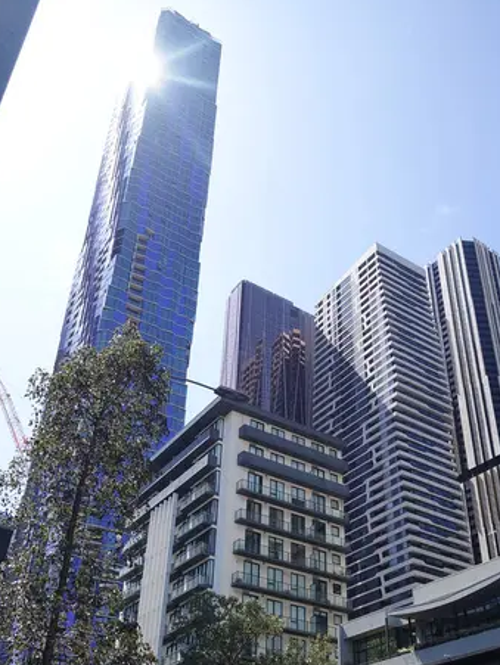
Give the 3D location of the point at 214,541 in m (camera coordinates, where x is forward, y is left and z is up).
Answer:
(56.39, 2.75, -16.32)

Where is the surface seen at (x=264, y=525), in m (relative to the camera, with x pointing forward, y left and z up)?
(58.99, -1.21, -15.79)

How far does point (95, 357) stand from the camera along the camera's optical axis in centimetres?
2510

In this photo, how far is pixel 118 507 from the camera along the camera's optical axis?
23.6 meters

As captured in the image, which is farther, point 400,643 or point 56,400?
point 400,643

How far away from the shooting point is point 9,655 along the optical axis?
71.3 ft

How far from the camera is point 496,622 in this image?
35.0m

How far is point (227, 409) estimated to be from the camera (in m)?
64.5

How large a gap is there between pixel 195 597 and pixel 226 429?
23694 millimetres

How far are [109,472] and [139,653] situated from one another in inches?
224

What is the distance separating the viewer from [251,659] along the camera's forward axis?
3788cm

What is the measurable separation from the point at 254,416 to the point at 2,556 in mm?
58493

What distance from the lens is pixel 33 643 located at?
20992mm

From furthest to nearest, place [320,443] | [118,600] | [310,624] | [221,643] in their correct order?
[320,443] > [310,624] > [221,643] > [118,600]

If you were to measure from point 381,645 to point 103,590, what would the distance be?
75.7 feet

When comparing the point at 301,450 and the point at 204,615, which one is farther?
the point at 301,450

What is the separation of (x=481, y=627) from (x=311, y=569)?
81.0 ft

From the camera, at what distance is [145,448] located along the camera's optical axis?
2462cm

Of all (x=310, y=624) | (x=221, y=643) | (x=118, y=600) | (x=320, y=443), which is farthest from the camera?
(x=320, y=443)

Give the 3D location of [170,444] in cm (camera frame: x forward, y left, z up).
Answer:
(7305, 797, -1126)

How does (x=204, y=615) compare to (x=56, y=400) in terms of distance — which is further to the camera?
(x=204, y=615)

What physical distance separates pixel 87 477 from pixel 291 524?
40.3 metres

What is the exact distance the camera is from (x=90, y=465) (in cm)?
2348
